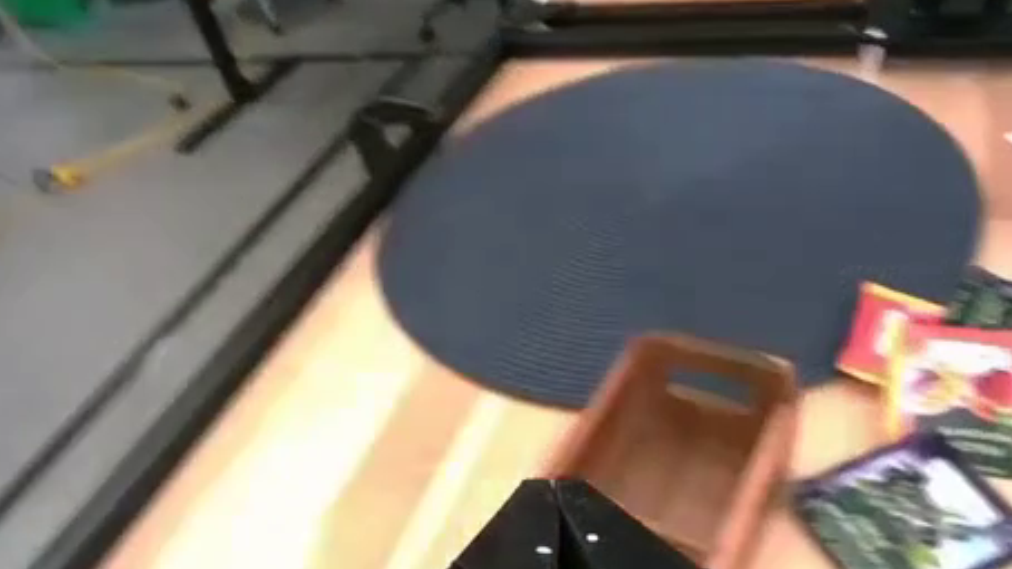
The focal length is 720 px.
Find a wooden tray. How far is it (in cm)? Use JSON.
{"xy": [676, 447], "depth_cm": 33.6}
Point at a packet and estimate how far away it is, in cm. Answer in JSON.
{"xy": [968, 373], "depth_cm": 33.0}
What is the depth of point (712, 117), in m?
0.536
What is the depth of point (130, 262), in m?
2.267
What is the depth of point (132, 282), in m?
2.180
